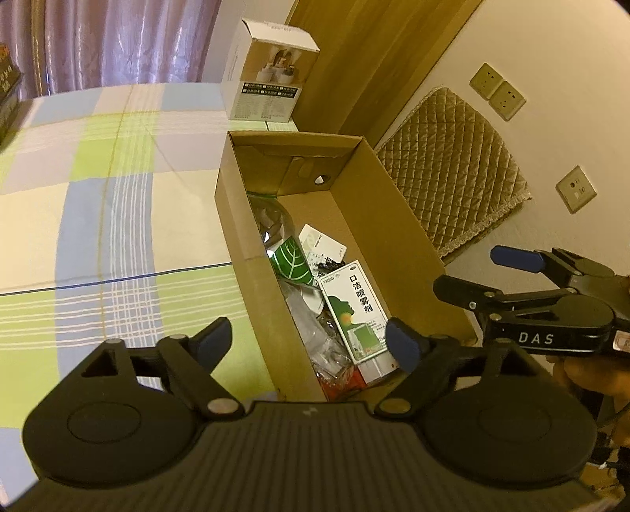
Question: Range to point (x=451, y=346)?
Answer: 90 mm from the camera.

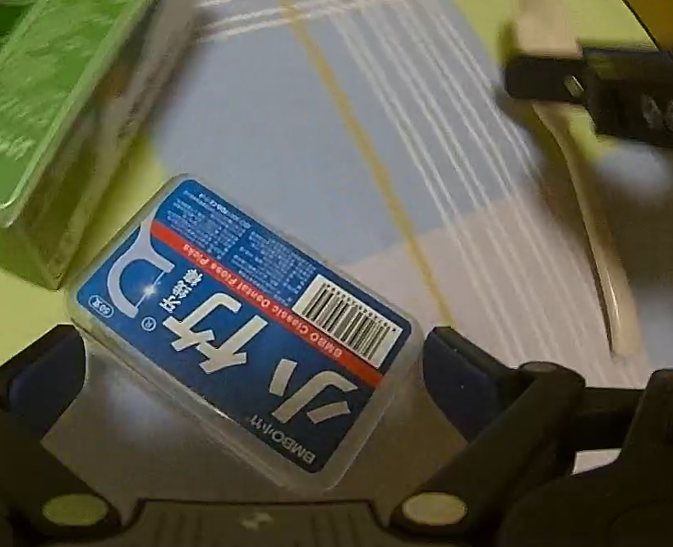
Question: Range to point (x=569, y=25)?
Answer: 221 mm from the camera.

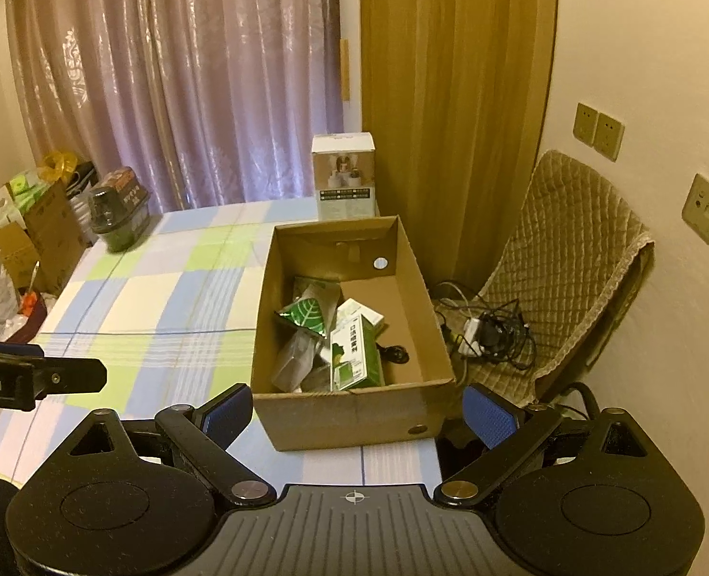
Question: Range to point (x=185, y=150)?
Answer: 1507 mm from the camera.

